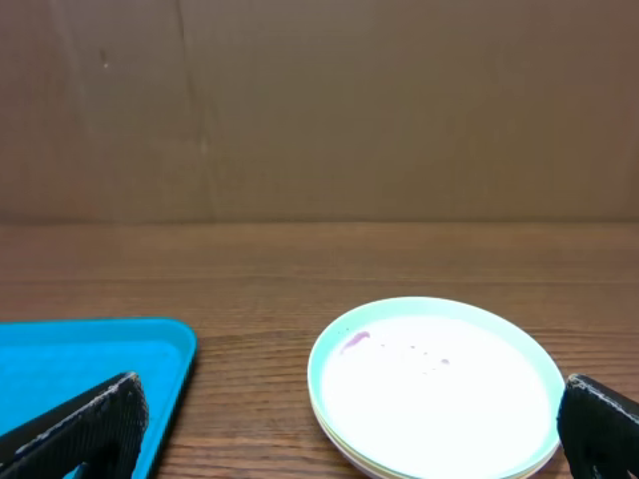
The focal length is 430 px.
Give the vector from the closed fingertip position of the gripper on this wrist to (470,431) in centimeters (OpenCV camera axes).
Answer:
(9.6, 9.7, 19.2)

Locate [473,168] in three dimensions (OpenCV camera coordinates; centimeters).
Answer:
(21.3, -9.9, 58.2)

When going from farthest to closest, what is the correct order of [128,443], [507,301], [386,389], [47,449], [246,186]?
1. [246,186]
2. [507,301]
3. [386,389]
4. [128,443]
5. [47,449]

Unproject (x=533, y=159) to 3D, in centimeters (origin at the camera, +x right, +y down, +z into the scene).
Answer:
(29.3, -11.0, 56.9)

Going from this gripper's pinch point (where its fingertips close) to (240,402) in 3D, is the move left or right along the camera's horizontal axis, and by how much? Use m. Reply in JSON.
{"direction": "left", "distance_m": 0.066}

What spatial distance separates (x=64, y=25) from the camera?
1.767 ft

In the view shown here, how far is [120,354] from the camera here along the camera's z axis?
386 millimetres

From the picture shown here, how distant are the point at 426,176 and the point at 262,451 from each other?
42.3 cm

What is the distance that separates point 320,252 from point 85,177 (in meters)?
0.356

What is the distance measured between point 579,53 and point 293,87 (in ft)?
1.167

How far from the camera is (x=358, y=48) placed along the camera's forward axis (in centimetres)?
52.4

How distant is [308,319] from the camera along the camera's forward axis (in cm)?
42.3

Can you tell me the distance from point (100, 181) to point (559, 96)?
0.634 meters

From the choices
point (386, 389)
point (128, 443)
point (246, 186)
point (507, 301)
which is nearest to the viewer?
point (128, 443)

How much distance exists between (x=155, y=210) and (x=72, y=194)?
0.390ft

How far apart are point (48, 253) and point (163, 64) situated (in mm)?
282

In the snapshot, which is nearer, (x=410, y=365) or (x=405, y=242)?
(x=410, y=365)

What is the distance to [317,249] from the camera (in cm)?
55.9

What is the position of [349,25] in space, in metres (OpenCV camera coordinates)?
(0.037, -0.256, 0.513)

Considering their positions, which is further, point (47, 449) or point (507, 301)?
point (507, 301)

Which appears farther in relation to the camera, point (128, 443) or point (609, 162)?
point (609, 162)

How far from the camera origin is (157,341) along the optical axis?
1.310 ft

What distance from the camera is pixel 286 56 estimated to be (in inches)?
21.07

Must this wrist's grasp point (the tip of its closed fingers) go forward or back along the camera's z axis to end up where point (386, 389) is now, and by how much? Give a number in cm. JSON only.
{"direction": "forward", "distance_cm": 23.0}

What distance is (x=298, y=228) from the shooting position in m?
0.622

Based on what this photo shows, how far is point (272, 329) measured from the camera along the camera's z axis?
0.413m

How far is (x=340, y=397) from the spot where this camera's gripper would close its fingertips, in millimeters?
240
